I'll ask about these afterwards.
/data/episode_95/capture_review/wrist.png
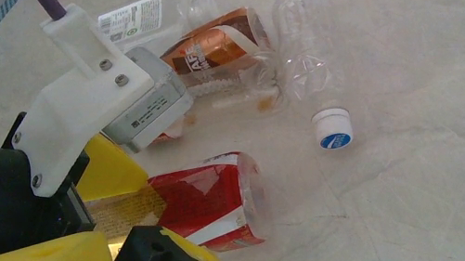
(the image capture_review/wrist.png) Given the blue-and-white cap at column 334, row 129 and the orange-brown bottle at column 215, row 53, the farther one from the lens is the orange-brown bottle.
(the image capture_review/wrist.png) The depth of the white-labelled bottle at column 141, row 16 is 421 mm.
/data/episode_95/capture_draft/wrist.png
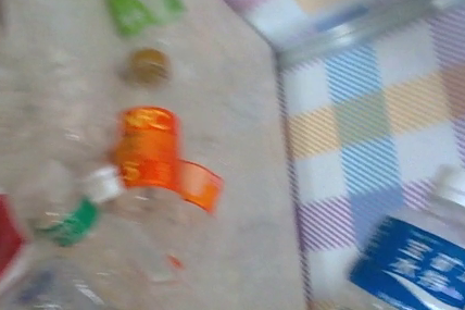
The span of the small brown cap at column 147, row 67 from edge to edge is 38 mm.
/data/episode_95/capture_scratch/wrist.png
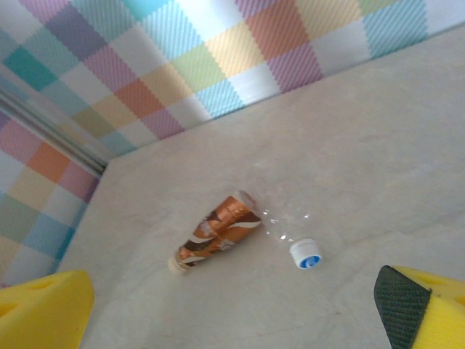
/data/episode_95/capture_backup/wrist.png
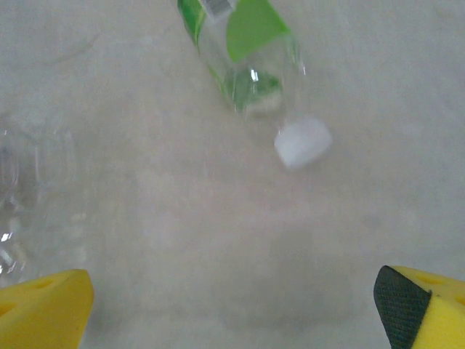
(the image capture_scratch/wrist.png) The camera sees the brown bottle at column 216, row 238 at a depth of 403 mm.
